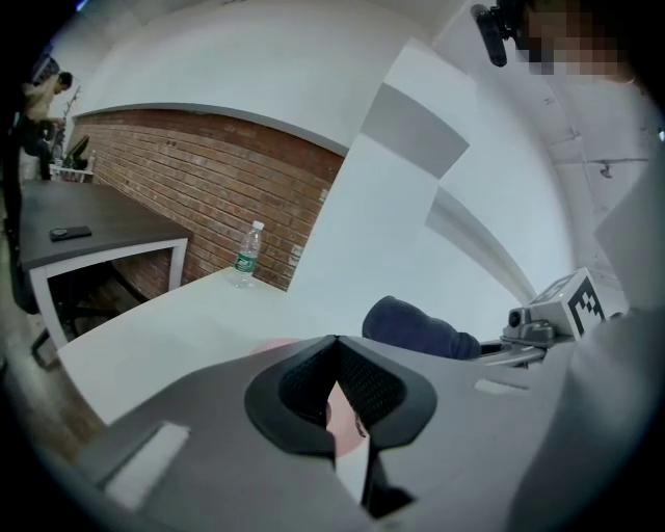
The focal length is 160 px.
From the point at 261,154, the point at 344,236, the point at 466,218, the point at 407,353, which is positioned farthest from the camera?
the point at 466,218

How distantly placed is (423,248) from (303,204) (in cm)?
71.5

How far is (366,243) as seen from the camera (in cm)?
61.6

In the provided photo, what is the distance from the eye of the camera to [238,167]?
674 millimetres

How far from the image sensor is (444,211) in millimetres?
815

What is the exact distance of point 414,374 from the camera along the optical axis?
0.05 meters

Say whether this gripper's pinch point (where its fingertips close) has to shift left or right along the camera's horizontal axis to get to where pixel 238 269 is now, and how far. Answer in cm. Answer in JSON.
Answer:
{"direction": "left", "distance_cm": 31.8}

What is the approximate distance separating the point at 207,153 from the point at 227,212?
1.299 feet

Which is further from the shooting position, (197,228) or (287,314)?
(197,228)

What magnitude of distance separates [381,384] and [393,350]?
0.081 feet

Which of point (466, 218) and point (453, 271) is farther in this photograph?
point (453, 271)

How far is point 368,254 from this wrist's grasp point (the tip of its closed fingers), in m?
0.54

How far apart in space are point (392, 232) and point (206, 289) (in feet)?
2.25

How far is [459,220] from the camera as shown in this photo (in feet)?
2.69

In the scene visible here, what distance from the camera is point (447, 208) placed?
2.529 feet

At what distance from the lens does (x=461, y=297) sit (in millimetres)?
945

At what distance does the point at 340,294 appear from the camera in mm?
642

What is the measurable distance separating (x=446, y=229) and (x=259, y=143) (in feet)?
3.88

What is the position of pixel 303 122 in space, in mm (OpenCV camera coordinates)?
(-136, -626, 548)

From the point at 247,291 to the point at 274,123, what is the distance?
76.4 centimetres

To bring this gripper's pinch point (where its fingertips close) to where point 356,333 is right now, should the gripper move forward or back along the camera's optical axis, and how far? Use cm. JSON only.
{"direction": "forward", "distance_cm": 46.0}

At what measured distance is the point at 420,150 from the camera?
0.52 meters

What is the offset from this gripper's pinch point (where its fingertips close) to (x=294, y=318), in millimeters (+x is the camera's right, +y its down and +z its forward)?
(-135, 123, 361)

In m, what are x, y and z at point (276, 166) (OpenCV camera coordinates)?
(-0.294, -0.490, 0.698)

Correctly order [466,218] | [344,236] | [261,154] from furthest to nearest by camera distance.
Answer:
[466,218], [261,154], [344,236]

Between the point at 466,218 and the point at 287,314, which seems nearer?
the point at 287,314

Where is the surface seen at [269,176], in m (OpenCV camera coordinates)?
(-0.331, -0.442, 0.704)
